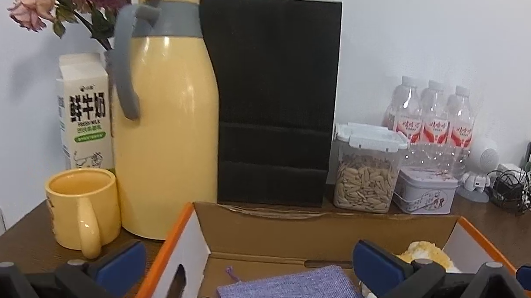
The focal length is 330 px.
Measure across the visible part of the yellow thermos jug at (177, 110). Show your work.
True size ≈ 13.2 cm
Edge pixels: (112, 112), (218, 110)
Apparent size = √((218 − 112)² + (112 − 110)²) = 106 px
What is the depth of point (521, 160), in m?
0.60
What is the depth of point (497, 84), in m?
0.56
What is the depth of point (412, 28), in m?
0.54
